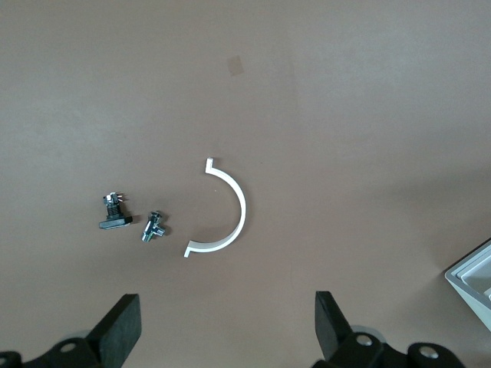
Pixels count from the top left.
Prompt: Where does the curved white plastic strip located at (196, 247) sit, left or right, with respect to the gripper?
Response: Left.

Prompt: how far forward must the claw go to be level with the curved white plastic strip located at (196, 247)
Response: 0.394 meters.

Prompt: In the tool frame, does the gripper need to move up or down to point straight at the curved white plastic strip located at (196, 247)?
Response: Down.

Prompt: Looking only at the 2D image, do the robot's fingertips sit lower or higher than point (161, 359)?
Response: Higher.

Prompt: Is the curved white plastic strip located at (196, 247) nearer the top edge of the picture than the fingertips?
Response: Yes.

